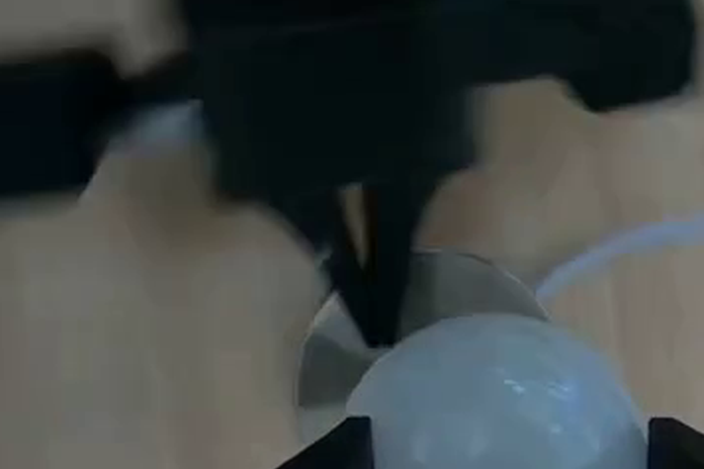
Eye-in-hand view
(1) to point at the lightbulb how must the gripper move in left right and up down
Solution: 1 millimeter left, 3 millimeters up
